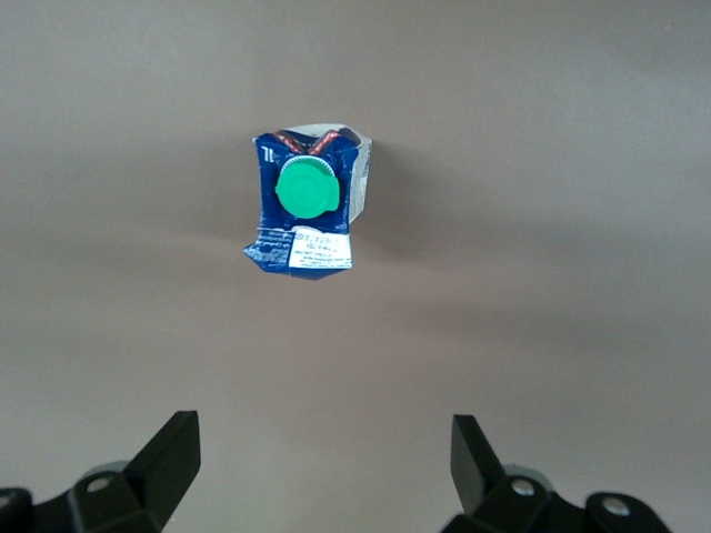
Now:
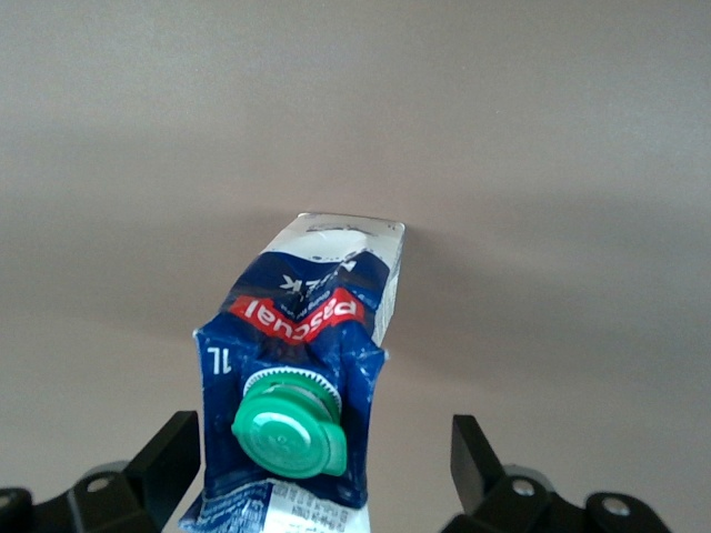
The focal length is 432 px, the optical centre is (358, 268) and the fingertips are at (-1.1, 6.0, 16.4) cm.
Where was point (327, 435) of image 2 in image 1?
[330, 183]
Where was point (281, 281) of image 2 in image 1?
[295, 138]
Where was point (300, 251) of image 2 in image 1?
[303, 130]
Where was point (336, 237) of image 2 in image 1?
[324, 125]
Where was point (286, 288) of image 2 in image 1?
[297, 142]
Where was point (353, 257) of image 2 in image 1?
[339, 129]
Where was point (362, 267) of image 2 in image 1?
[344, 131]
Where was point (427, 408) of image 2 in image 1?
[386, 284]
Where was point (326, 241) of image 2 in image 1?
[318, 127]
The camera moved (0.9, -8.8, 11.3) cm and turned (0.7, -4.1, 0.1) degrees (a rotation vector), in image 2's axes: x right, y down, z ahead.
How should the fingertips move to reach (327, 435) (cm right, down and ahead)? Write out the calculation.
Same point in image 1: (330, 183)
Lens distortion: small
Without the rotation = (330, 183) rotated by (-0.7, 4.1, -0.1) degrees = (361, 189)
Shift in y = 189 - 435 = -246 px
Pixels from centre = 189 - 268 = -79 px
Depth = (focal length * move down - pixels from centre * move ahead) / shift = (432 * (-8.8) - (-79) * 11.3) / (-246) = (-3801.6 - (-892.7)) / (-246) = -2908.9 / (-246) = 11.8 cm
Right of the camera = (x - centre x) * depth / focal length = (327 - 358) * 11.8 / 432 = -0.8 cm
Down from the camera = (y - centre y) * depth / focal length = (435 - 268) * 11.8 / 432 = 4.6 cm
Offset = (right, down, depth) - fingertips = (-0.8, 4.6, 11.8) - (-1.1, 6.0, 16.4) = (0.3, -1.4, -4.6) cm
Between the fingers? no
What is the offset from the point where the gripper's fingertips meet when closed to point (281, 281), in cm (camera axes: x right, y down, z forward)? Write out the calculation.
Same point in image 1: (295, 138)
Lens distortion: small
Without the rotation = (295, 138) rotated by (-0.7, 4.1, -0.1) degrees = (326, 145)
Shift in y = 145 - 281 = -136 px
Pixels from centre = 145 - 268 = -123 px
Depth = (focal length * move down - pixels from centre * move ahead) / shift = (432 * (-8.8) - (-123) * 11.3) / (-136) = (-3801.6 - (-1389.9)) / (-136) = -2411.7 / (-136) = 17.7 cm
Right of the camera = (x - centre x) * depth / focal length = (281 - 358) * 17.7 / 432 = -3.2 cm
Down from the camera = (y - centre y) * depth / focal length = (281 - 268) * 17.7 / 432 = 0.5 cm
Offset = (right, down, depth) - fingertips = (-3.2, 0.5, 17.7) - (-1.1, 6.0, 16.4) = (-2.1, -5.5, 1.3) cm
Between the fingers? no
